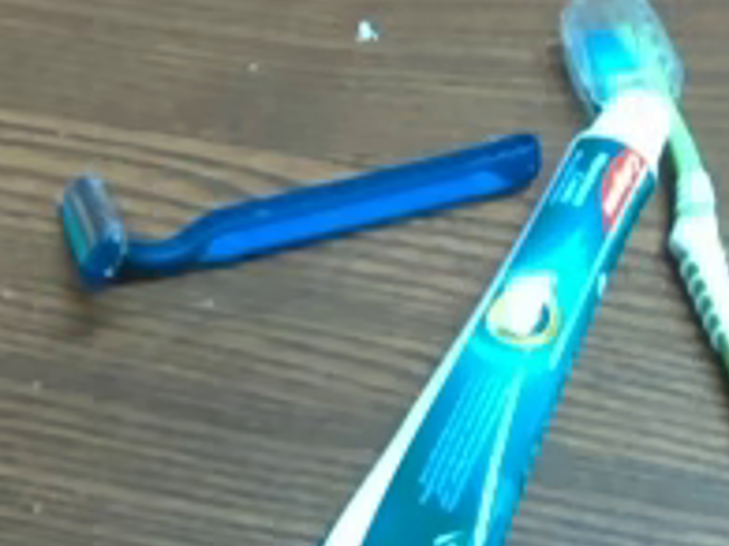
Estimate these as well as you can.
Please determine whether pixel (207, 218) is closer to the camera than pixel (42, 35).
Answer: Yes.
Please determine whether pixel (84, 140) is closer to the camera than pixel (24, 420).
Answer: No.
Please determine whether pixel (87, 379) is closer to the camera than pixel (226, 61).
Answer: Yes.
